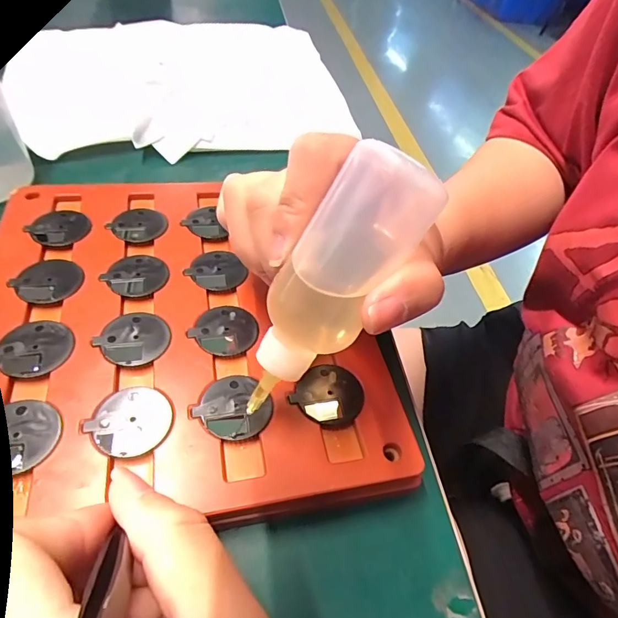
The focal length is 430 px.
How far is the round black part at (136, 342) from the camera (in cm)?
19.0
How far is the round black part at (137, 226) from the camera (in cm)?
23.7
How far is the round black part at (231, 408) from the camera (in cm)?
17.3
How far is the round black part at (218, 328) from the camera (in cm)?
19.8
